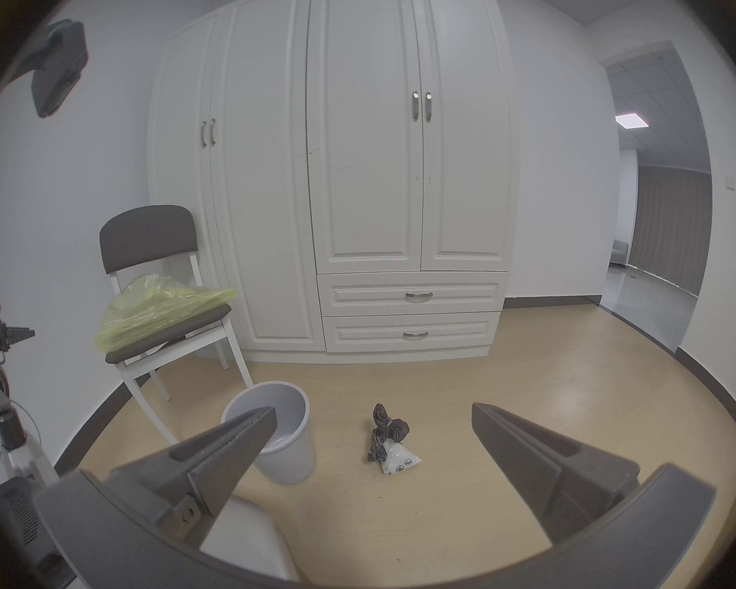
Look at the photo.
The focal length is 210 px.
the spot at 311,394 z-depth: 80 cm
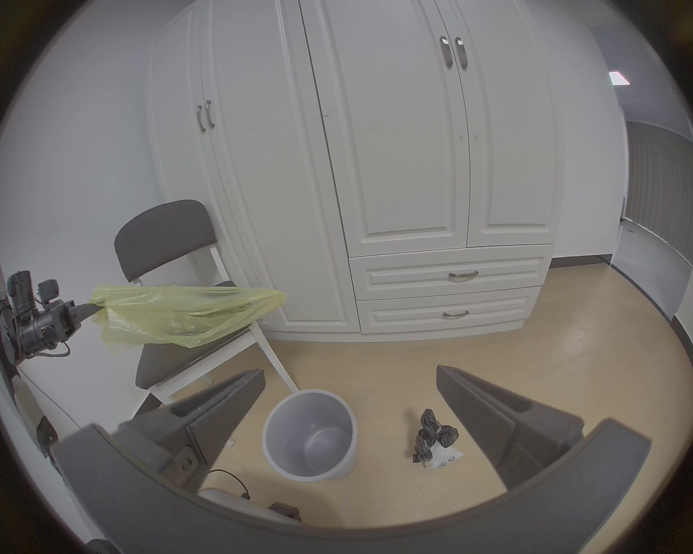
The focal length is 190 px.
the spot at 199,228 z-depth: 57 cm
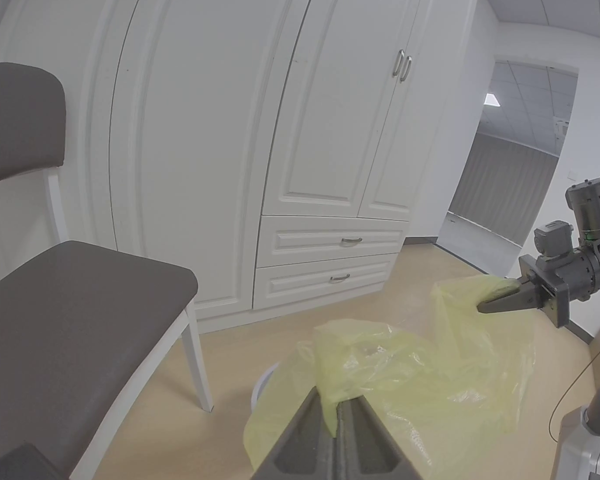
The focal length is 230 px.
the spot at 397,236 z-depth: 109 cm
